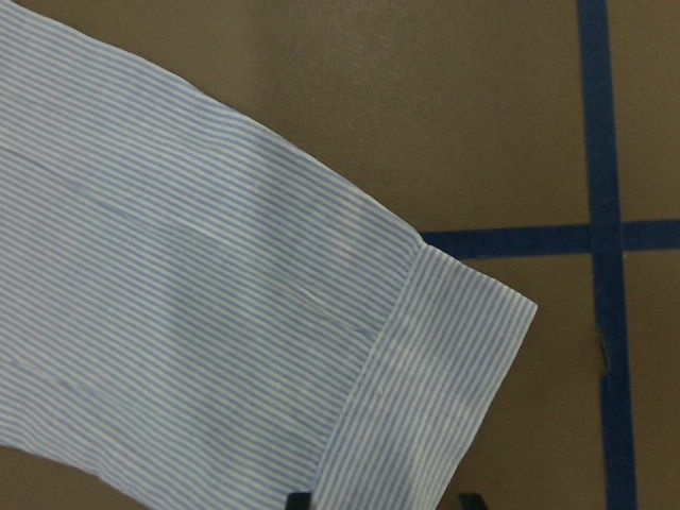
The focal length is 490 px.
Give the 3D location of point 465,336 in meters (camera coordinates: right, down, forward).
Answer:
(0.042, 0.028, 0.166)

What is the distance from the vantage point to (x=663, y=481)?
16.0cm

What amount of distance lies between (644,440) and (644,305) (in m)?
0.044

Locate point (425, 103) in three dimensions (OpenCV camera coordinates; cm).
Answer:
(2.9, -5.2, 17.0)

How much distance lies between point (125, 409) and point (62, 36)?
138 mm

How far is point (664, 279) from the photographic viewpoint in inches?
6.39

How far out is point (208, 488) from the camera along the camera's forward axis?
16.8 cm

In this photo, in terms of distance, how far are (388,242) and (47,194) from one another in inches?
4.90

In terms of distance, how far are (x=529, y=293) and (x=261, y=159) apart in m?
0.103

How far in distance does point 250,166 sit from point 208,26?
54 millimetres

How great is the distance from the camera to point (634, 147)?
16.5 cm

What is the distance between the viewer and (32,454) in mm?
174

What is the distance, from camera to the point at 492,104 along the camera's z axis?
0.553ft

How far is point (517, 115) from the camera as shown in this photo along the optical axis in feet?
0.550

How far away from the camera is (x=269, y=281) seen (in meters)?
0.171

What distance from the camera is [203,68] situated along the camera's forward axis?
0.578ft

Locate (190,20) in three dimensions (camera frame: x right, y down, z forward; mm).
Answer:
(-54, -84, 177)

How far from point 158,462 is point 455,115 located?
0.158 metres
